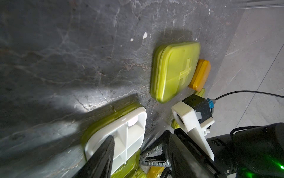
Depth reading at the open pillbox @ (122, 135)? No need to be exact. about 97 millimeters
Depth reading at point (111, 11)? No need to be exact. about 67 millimeters
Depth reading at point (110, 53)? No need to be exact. about 76 millimeters
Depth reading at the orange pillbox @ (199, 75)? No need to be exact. about 230 millimeters
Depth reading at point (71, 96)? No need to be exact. about 68 millimeters
